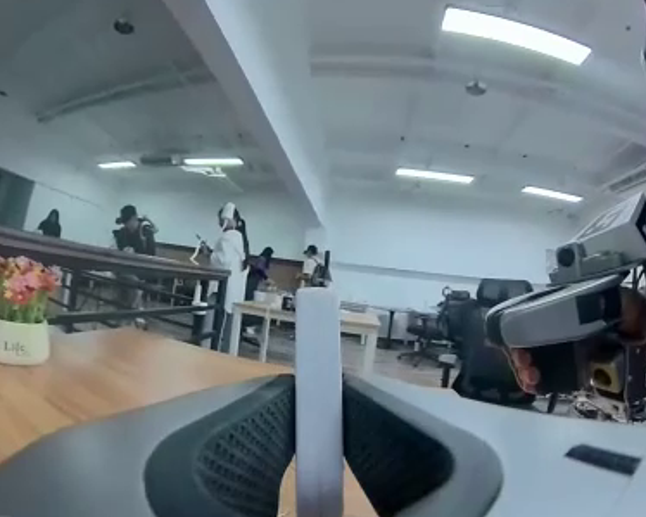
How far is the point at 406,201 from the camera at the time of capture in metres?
5.73

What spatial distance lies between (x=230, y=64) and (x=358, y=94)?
8.424ft

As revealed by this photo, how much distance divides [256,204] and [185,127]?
7.348ft

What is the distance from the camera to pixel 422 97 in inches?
127.93

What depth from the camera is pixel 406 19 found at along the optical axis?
2175 mm

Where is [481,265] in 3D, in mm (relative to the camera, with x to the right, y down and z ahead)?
(3612, 173, 5473)

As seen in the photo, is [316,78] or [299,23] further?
[316,78]

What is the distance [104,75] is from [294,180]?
11.856 feet

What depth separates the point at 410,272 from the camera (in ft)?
18.36

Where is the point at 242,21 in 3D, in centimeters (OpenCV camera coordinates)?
(-51.5, -153.3, 129.1)

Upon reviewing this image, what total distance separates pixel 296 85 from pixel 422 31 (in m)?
1.59

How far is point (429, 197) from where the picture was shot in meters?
5.70

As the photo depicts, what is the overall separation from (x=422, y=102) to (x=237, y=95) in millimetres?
2880

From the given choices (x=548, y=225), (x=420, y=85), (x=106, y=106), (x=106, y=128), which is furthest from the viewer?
(x=548, y=225)

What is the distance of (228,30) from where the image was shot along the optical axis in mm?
1173

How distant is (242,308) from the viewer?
7.266ft

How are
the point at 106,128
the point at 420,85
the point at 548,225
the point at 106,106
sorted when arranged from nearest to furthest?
the point at 420,85 → the point at 106,106 → the point at 106,128 → the point at 548,225

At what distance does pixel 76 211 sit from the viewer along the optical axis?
464.5 centimetres

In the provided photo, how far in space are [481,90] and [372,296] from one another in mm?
4347

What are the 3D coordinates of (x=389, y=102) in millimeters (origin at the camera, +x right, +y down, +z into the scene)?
(996, -2308, 3472)

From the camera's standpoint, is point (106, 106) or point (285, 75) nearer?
point (285, 75)

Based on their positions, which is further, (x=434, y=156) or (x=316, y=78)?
(x=434, y=156)

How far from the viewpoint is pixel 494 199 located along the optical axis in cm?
555.9
